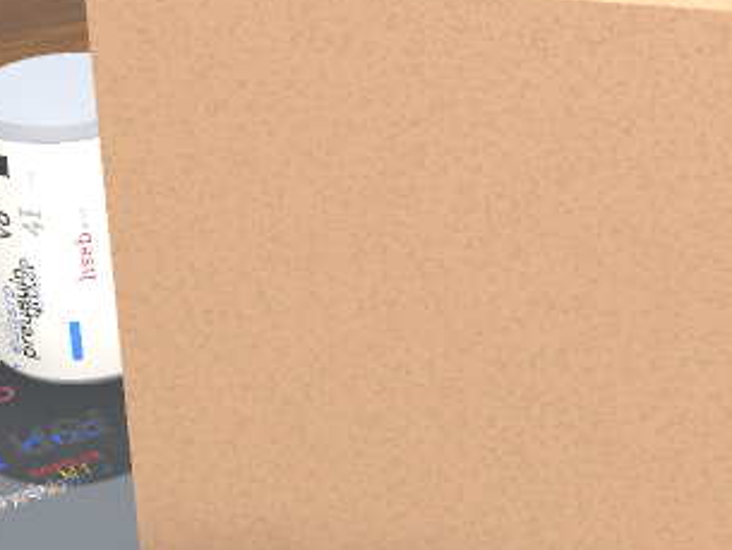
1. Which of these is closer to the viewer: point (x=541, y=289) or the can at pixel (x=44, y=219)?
point (x=541, y=289)
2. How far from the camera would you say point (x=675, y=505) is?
67.2 centimetres
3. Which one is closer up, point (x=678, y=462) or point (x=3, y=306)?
point (x=678, y=462)
